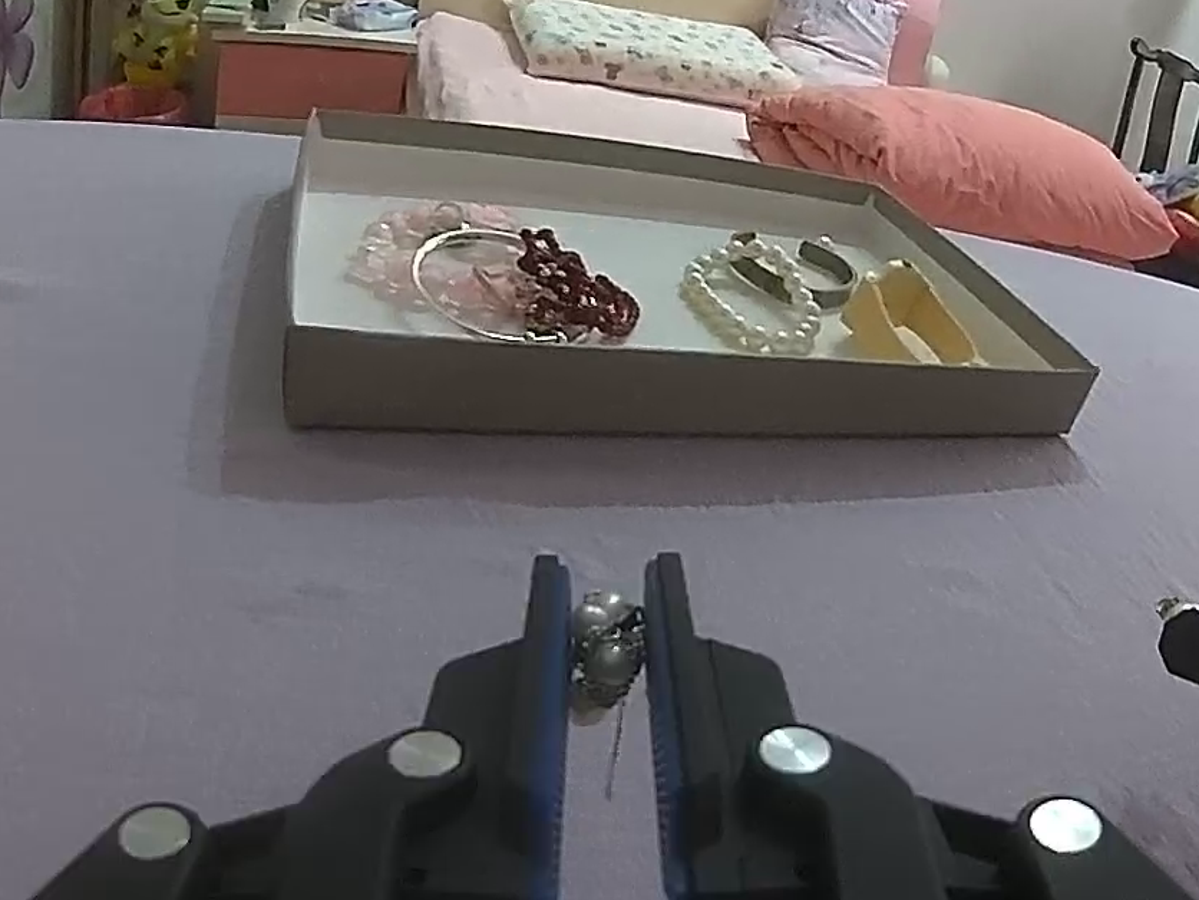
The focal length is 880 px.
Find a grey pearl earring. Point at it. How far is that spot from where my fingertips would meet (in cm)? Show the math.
Where the fingertips would meet: pixel (607, 598), depth ~ 13.1 cm
Grey pearl earring: pixel (603, 653), depth ~ 11.5 cm
Ahead = object depth - fingertip depth = 11.5 - 13.1 = -1.6 cm
Right of the fingertips ~ -0.1 cm
Down from the fingertips ~ 0.4 cm
Distance = sqrt(ahead**2 + right**2 + down**2) = sqrt((-1.6)**2 + (-0.1)**2 + 0.4**2) = 1.7 cm
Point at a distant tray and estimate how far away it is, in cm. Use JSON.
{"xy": [684, 416], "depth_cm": 29.4}
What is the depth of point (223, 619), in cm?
19.1
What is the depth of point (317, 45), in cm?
181.5
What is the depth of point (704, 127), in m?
1.799
